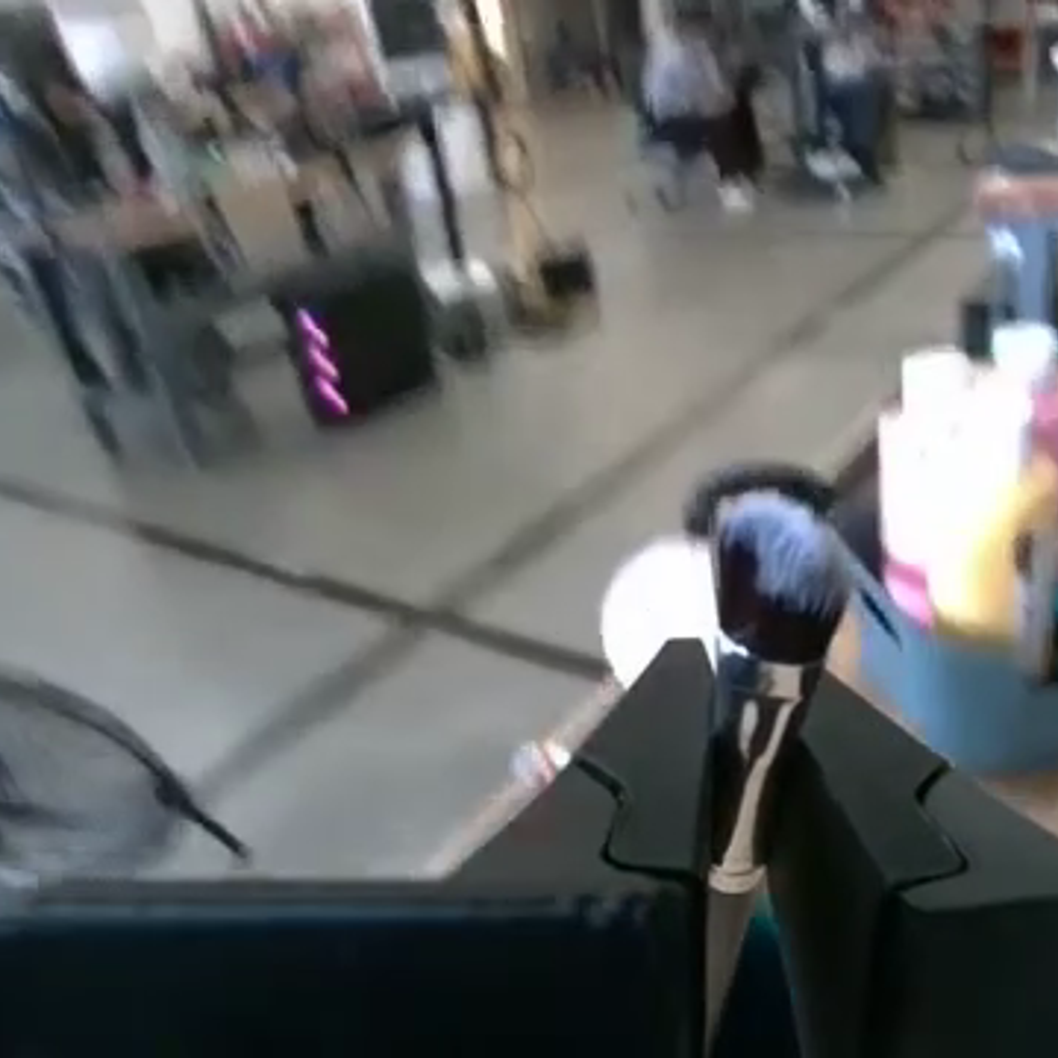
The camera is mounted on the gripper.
For the grey-blue bin at pixel x=1006, y=724 to be centred across the width of the image, it must move to the left.
In this shot, the vertical image direction of the grey-blue bin at pixel x=1006, y=724 with respect to the pink bottle at pixel x=1024, y=348 is down.
In image terms, the vertical direction the pink bottle at pixel x=1024, y=348 must move to reach the yellow bottle at pixel x=991, y=562 is down.
With the camera unmoved, the horizontal direction the yellow bottle at pixel x=991, y=562 must move in to be centred is left.
